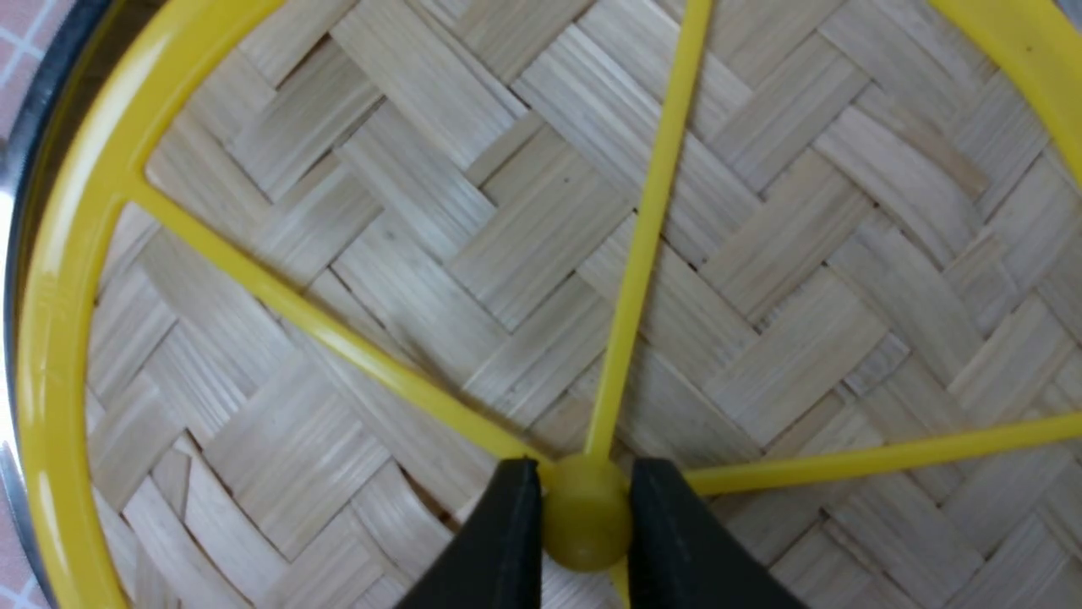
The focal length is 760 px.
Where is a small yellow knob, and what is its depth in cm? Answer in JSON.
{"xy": [584, 508], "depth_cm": 11.0}
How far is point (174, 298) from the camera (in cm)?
13.5
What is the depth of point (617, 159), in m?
0.13
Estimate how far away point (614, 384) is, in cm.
12.9
